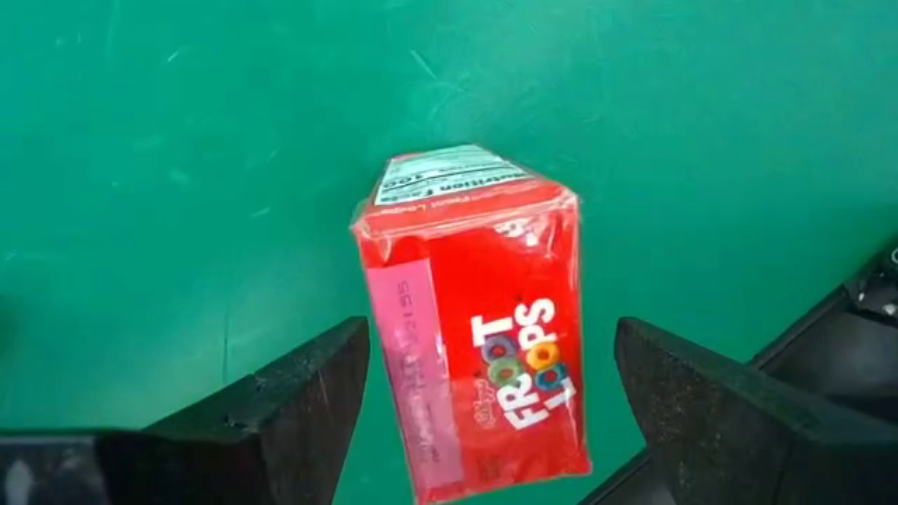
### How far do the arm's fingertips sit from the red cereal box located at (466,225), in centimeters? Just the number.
3.7

